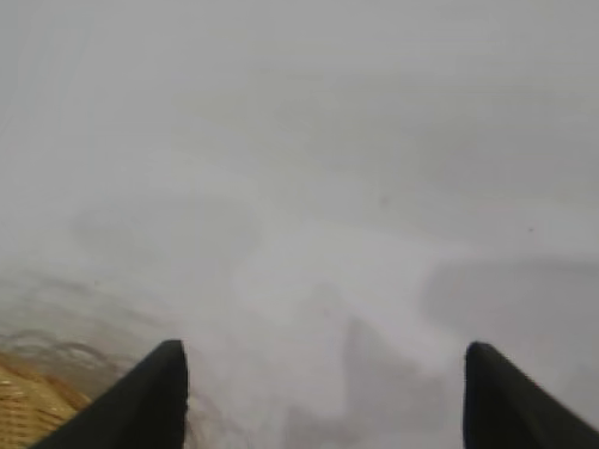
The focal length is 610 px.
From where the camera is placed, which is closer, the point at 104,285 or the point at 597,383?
the point at 597,383

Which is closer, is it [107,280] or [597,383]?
[597,383]

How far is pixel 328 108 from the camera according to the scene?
275 millimetres

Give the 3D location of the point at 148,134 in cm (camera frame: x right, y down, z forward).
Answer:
(-7.3, -4.4, 30.1)

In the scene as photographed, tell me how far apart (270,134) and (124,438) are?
204 mm

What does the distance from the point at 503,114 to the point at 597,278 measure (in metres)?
0.075

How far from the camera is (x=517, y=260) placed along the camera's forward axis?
0.231 meters

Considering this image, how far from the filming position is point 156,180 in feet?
0.960

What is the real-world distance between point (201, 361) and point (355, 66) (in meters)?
0.146

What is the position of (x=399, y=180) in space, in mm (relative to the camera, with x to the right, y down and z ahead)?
(42, -18, 256)

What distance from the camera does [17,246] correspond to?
12.25 inches

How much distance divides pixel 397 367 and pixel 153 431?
0.149 m

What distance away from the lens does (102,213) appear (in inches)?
11.74

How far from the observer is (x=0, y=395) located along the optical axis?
26.7 cm

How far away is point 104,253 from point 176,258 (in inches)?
1.50

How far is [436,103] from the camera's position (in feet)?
0.851

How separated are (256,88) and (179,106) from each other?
1.56 inches

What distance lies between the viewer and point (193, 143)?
291 mm

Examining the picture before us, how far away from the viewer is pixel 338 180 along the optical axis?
264mm

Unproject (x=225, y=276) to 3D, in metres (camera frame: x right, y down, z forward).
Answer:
(-0.032, 0.023, 0.268)
